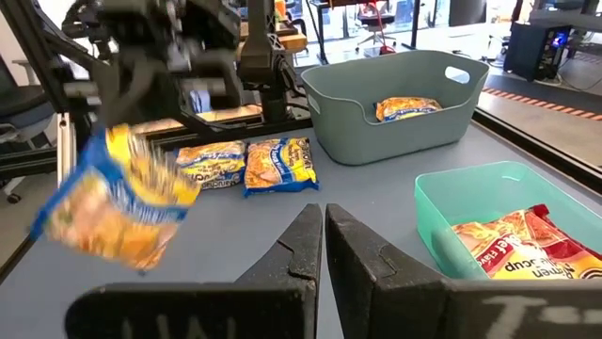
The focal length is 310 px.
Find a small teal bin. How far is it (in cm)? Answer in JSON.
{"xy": [475, 193], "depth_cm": 34.6}
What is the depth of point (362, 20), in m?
4.386
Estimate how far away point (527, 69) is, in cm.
286.1
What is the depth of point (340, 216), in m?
0.093
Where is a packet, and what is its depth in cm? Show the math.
Position in the image: (280, 172)
Edge pixels: (246, 169), (312, 162)
Size in the image = √((312 − 246)² + (169 − 162)²) = 66 px
Physical size ≈ 9.7 cm
Distance from the camera = focal length × physical size / size in the image = 310 × 9.7 / 66 = 45.6 cm
